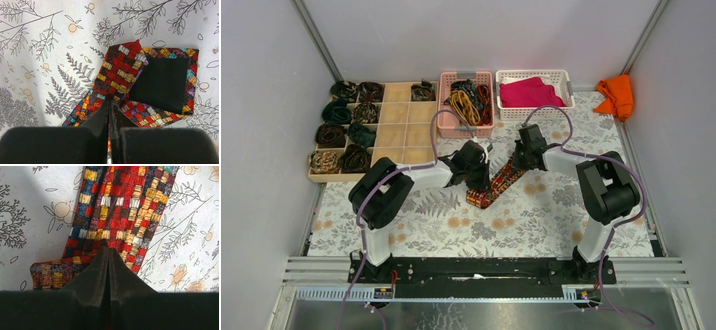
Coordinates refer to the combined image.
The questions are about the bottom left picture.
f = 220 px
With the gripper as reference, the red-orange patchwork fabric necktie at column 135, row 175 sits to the right.
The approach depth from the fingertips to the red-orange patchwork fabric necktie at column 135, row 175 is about 0.036 m.
